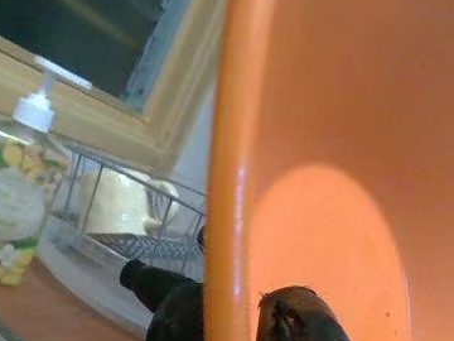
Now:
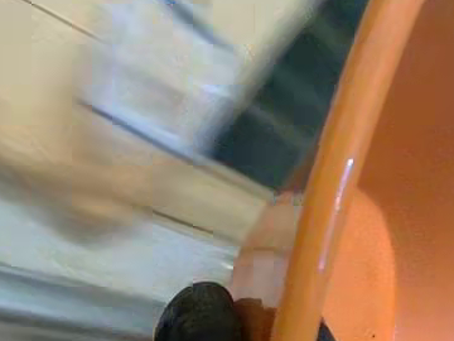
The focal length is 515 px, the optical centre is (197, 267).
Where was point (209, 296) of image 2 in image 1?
on the gripper
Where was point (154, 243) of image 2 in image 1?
out of view
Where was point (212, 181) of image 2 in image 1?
out of view
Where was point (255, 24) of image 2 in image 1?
out of view
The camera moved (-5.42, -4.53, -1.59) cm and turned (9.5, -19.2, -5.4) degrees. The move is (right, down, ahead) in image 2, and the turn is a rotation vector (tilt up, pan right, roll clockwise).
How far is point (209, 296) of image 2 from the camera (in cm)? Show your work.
In image 1: it moves with the camera, so can't triangulate
Estimated depth: about 8.3 cm
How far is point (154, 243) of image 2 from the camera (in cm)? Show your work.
In image 1: out of view, so can't triangulate
Estimated depth: about 50.9 cm
